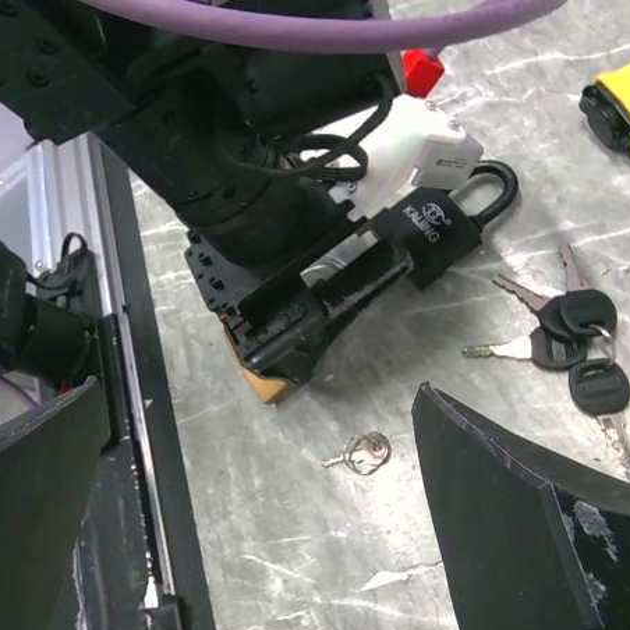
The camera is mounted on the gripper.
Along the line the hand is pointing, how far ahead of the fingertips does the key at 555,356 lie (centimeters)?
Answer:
9.7
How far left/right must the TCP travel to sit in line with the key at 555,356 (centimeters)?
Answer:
15.4 to the right
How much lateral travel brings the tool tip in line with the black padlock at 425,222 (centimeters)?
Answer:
9.4 to the right
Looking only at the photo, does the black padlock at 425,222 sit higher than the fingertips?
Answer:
yes
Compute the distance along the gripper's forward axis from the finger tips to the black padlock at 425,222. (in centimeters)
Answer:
18.2
